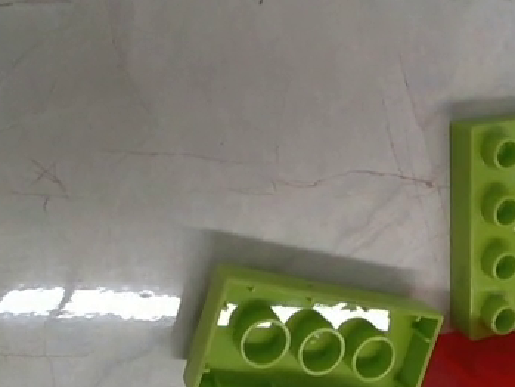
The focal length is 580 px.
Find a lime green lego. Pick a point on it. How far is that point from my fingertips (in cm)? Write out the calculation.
Where the fingertips would meet: at (257, 357), depth: about 9.3 cm
Lime green lego: at (508, 198), depth: about 15.5 cm
Ahead = object depth - fingertip depth = 15.5 - 9.3 = 6.2 cm
Right of the fingertips: about 6.8 cm
Down from the fingertips: about -1.9 cm
Total distance = sqrt(ahead^2 + right^2 + down^2) = sqrt(6.2^2 + 6.8^2 + (-1.9)^2) = 9.4 cm
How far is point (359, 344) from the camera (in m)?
0.15
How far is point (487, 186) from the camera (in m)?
0.16
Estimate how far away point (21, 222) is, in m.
0.13
